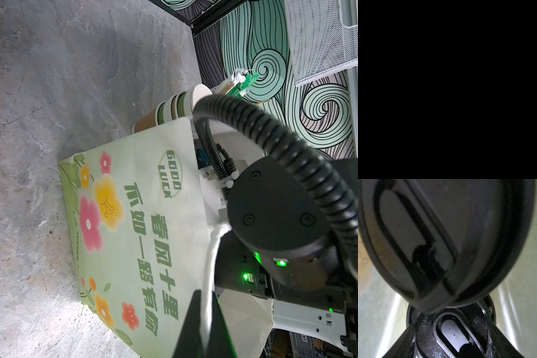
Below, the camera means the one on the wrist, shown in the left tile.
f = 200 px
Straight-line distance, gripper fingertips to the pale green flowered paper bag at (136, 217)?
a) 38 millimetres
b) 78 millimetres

b

